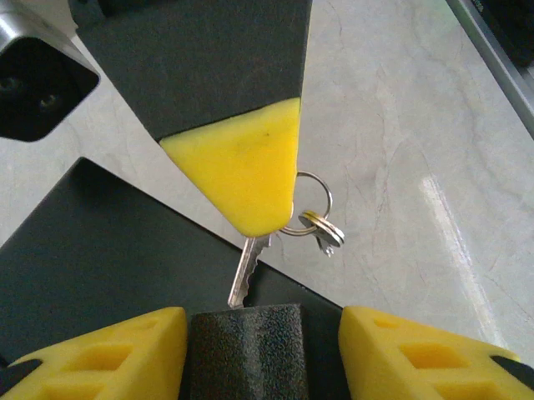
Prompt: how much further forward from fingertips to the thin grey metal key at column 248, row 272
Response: Roughly 1.1 cm.

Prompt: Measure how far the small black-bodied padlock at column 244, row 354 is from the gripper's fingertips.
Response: Roughly 1.0 cm.

